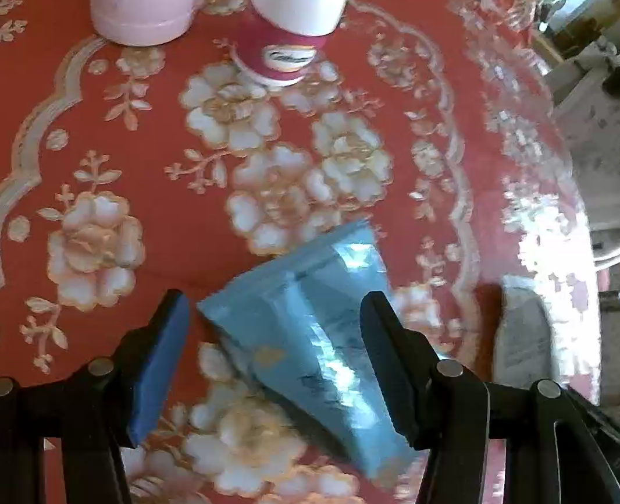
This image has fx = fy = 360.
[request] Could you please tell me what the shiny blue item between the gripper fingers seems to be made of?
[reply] Thin plastic or foil
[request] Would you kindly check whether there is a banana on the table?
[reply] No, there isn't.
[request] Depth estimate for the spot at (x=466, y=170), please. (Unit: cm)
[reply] 25.6 cm
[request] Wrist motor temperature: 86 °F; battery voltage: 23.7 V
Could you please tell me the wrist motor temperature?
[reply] The wrist motor temperature is 86 °F.
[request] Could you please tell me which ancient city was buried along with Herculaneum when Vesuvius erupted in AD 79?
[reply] Pompeii
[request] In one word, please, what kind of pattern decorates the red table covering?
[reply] Floral
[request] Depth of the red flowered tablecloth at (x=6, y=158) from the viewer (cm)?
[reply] 12.0 cm
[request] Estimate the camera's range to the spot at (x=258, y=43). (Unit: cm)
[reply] 16.4 cm
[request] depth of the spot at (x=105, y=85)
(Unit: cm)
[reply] 15.1 cm
